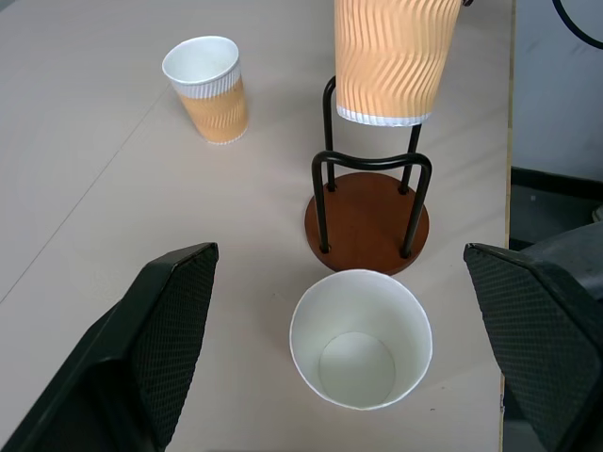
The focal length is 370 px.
object width the cup at <202, 68> ... 6 centimeters
depth of the cup at <202, 68> ... 36 centimeters
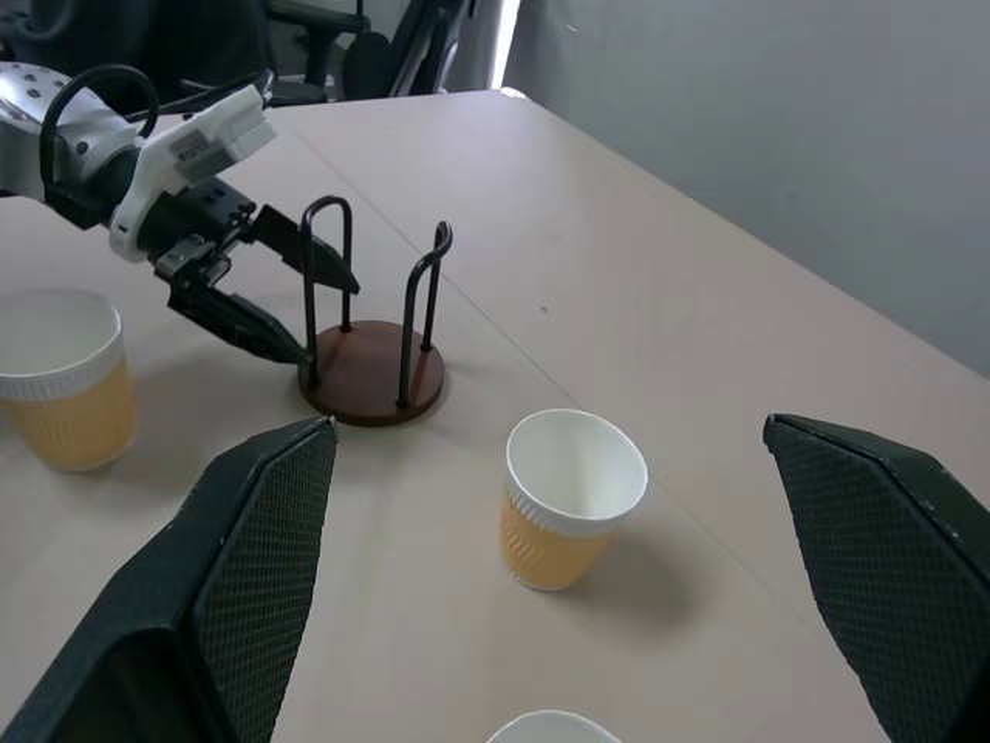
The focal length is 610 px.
depth of the holder at <351, 380> ... 42 centimeters
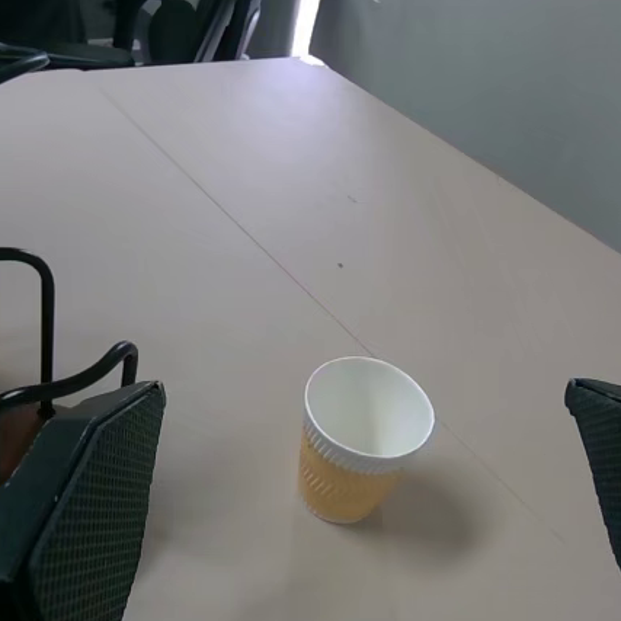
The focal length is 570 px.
depth of the cup at <368, 419> ... 34 centimeters
